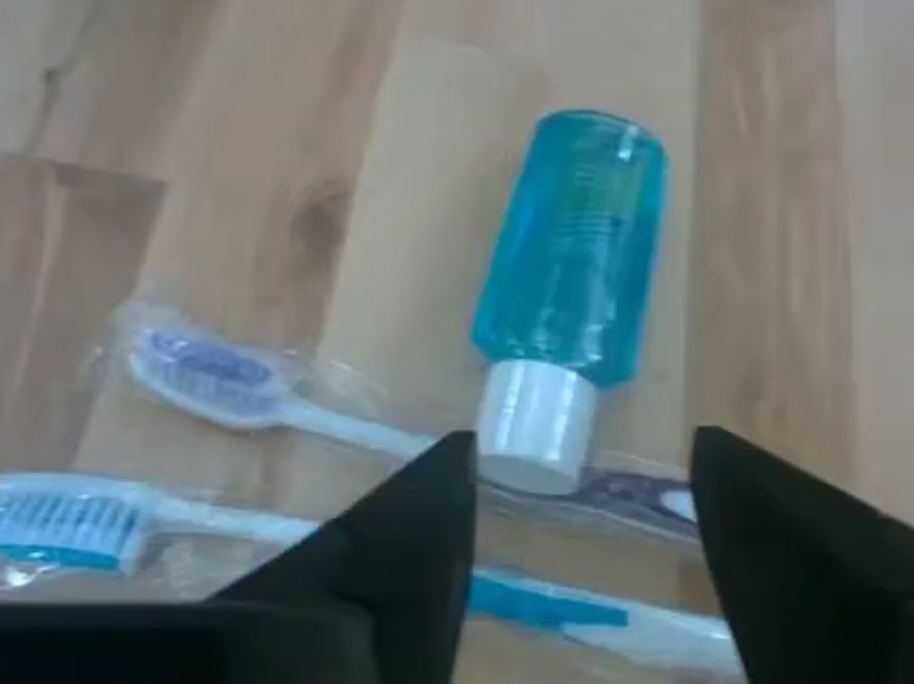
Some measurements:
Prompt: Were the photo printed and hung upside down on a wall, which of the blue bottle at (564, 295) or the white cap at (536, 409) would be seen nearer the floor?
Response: the blue bottle

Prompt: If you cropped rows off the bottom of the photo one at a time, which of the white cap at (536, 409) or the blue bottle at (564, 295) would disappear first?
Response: the white cap

